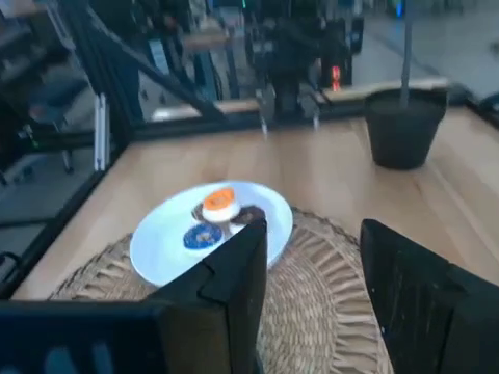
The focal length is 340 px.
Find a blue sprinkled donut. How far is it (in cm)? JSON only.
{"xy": [202, 237], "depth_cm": 40.0}
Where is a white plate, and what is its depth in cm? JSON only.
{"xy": [162, 259], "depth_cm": 40.2}
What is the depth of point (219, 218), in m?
0.402
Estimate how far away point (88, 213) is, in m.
0.522
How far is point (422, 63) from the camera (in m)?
3.675
